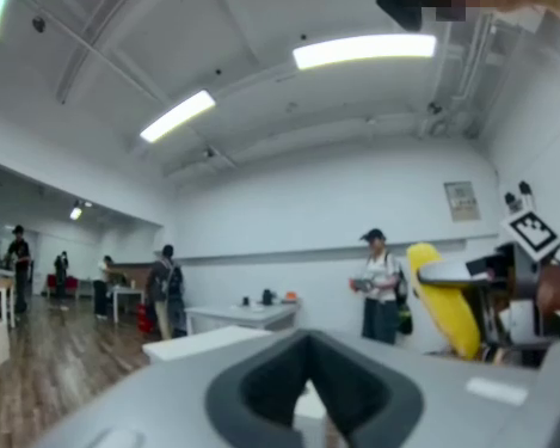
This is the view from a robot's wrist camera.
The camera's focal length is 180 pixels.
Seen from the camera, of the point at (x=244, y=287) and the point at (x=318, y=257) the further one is the point at (x=244, y=287).
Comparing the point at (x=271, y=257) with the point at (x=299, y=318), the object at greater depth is the point at (x=271, y=257).
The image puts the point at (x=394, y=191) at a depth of 2.0 m.
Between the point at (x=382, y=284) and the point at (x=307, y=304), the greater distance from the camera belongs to the point at (x=307, y=304).
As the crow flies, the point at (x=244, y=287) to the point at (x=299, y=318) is 1.0 m.
